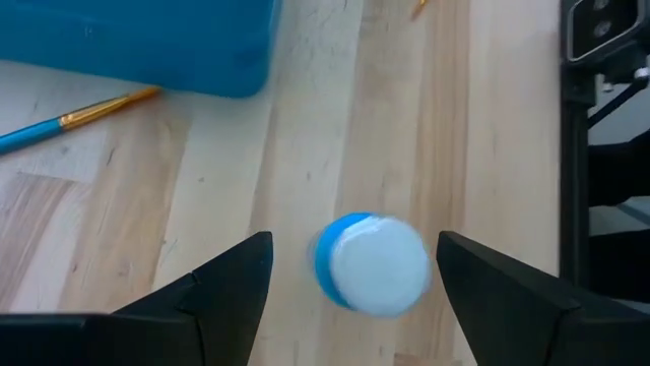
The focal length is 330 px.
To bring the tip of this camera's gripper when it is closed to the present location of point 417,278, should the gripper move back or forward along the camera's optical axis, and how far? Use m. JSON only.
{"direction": "back", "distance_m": 0.019}

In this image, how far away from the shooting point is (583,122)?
0.218 m

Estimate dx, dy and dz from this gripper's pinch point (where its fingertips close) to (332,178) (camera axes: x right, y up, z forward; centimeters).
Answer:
(-0.7, 2.4, 8.5)

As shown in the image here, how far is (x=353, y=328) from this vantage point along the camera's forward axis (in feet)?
0.594

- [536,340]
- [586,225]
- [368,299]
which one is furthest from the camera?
[586,225]

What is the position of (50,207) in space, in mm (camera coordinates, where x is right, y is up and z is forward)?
(-148, -12, 173)

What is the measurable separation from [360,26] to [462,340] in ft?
0.664

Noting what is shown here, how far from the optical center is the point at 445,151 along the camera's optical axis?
0.676 ft

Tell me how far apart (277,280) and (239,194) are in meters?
0.052

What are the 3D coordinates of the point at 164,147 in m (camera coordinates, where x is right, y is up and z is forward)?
(-0.093, 0.022, 0.186)

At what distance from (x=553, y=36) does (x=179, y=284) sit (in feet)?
0.926

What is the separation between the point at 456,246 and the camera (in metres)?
0.093

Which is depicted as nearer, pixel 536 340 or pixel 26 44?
pixel 536 340

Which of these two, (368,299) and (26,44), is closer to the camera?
(368,299)

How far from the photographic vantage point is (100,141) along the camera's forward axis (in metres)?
0.182

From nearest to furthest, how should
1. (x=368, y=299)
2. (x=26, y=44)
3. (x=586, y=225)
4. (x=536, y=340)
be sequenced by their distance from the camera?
(x=536, y=340) → (x=368, y=299) → (x=26, y=44) → (x=586, y=225)

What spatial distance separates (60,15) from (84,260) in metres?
0.118

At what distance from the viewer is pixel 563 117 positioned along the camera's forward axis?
22.0 cm

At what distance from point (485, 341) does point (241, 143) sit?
15.6 cm

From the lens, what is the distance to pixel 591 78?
0.693 feet

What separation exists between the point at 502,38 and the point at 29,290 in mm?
320

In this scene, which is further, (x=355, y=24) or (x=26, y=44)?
(x=355, y=24)

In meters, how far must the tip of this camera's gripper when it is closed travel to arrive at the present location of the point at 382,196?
0.090

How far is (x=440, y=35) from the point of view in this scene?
22.1 cm

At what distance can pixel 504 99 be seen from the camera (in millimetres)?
218

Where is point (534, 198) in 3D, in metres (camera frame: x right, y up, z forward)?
(0.132, -0.008, 0.208)

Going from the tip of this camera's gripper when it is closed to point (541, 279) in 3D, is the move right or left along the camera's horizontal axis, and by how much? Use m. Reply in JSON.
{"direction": "right", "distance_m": 0.037}
